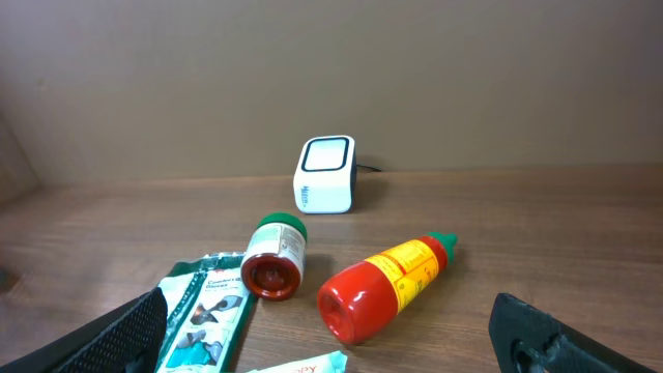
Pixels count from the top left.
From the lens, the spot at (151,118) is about 0.714 meters away.
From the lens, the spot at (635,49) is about 0.453 meters away.
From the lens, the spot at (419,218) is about 0.470 meters away.
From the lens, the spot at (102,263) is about 0.492 meters away.
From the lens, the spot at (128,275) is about 0.453 meters away.
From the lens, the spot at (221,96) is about 0.649 meters away.
